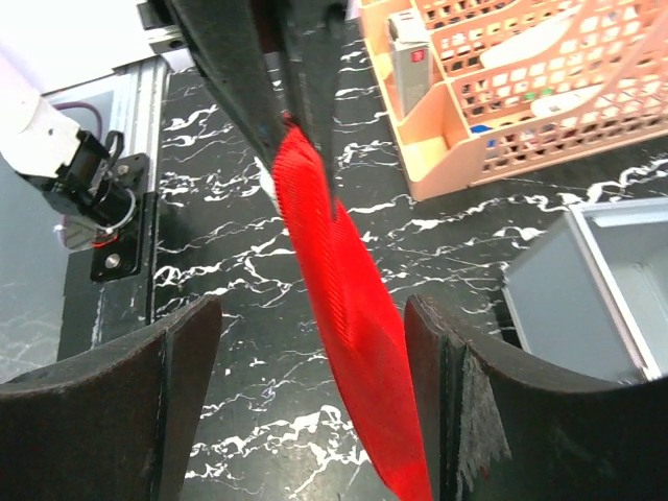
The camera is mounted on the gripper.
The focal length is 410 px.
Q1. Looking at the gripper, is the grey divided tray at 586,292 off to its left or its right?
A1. Right.

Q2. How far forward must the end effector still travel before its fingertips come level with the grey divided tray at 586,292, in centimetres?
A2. Approx. 6.9 cm.

